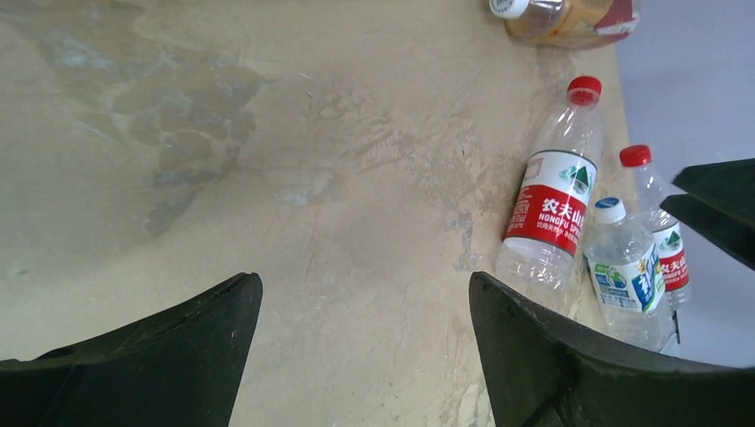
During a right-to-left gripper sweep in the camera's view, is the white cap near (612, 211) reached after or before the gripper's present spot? before
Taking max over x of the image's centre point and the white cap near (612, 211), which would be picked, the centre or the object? the object
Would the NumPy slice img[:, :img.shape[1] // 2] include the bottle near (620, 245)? no
